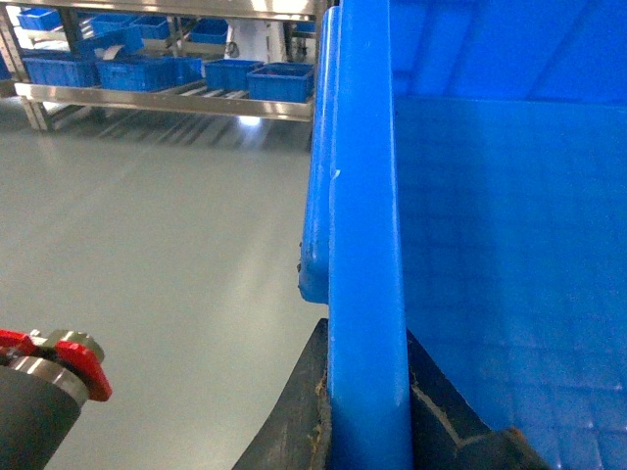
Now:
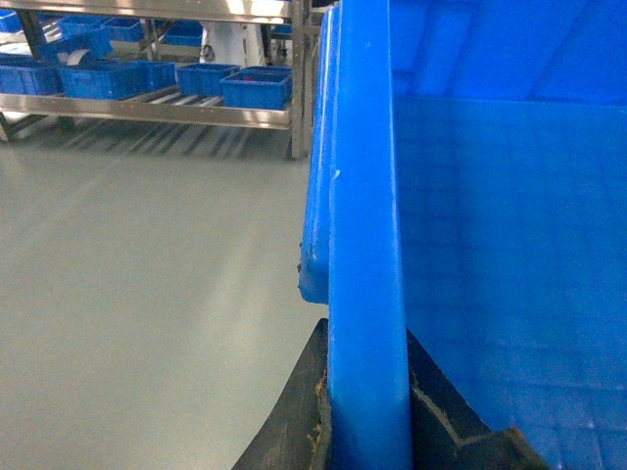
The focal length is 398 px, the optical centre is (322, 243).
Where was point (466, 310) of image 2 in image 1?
moved
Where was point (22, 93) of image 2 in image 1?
[63, 85]
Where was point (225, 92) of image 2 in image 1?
[251, 85]
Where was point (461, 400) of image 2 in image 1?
on the gripper
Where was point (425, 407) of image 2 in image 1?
on the gripper
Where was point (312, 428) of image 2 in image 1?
on the gripper
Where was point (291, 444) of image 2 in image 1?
on the gripper
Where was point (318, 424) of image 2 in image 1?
on the gripper
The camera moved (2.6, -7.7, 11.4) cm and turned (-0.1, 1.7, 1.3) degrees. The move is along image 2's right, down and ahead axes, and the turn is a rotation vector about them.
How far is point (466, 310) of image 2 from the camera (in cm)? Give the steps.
Same point in image 1: it moved, so can't triangulate
Depth by eye: about 23.9 cm
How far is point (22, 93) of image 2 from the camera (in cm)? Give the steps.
Same point in image 1: (63, 85)
Lens distortion: small
With the camera's turn undone = (63, 85) rotated by (0.1, -1.7, -1.3) degrees = (42, 87)
Parallax in x = 42 - 22 = 20 px
Pixels from centre = 42 - 322 = -280 px
Depth = (focal length * move right - pixels from centre * move ahead) / parallax = (398 * 2.6 - (-280) * 11.4) / 20 = (1034.8 - (-3192)) / 20 = 4226.8 / 20 = 211.3 cm
